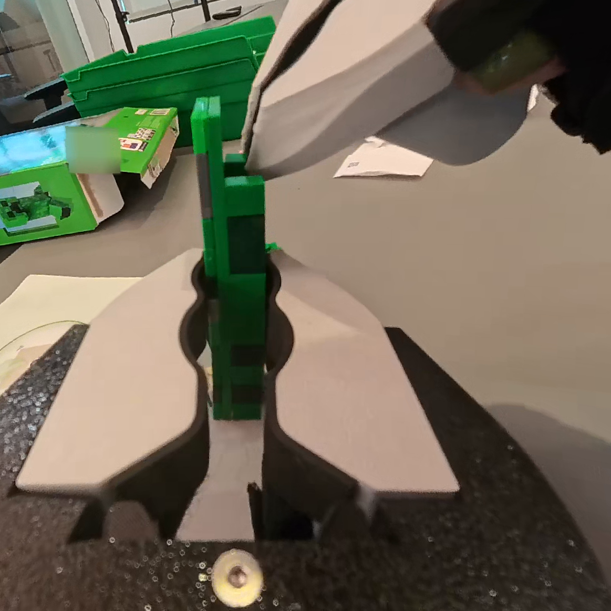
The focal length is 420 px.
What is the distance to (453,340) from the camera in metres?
0.255

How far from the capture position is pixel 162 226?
40.6 centimetres

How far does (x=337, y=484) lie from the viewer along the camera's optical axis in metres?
0.069

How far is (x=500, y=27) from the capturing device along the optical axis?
7.9 cm

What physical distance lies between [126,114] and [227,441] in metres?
0.481

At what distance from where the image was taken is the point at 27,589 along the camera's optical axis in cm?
4.5

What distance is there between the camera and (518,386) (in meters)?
0.228

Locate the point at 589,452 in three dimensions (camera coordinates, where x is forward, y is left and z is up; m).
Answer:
(0.201, -0.112, -0.059)

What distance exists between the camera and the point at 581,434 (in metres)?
0.207

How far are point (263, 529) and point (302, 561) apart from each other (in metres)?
0.142

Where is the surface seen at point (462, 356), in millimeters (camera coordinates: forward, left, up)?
(245, -79, -26)

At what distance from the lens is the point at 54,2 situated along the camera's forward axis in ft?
10.701

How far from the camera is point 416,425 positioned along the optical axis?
79 millimetres

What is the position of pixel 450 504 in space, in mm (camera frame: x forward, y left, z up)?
(68, -20, -29)
